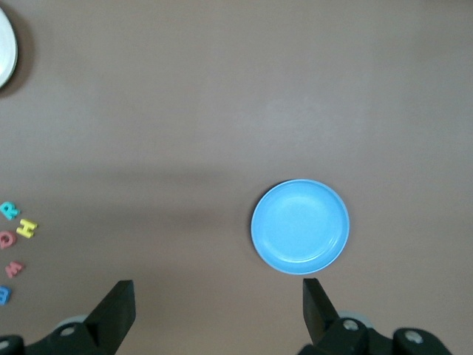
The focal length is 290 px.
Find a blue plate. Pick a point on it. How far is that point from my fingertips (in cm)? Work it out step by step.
Where the fingertips would meet: pixel (219, 282), depth ≈ 16.4 cm
Blue plate: pixel (301, 220), depth ≈ 59.2 cm
Ahead = object depth − fingertip depth = 59.2 − 16.4 = 42.8 cm
Right of the fingertips ≈ 14.1 cm
Down from the fingertips ≈ 2.6 cm
Straight-line distance = √(ahead² + right² + down²) = √(42.8² + 14.1² + 2.6²) = 45.1 cm
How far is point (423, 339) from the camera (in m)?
0.092
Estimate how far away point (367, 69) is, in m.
0.561
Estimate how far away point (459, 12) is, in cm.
54.7
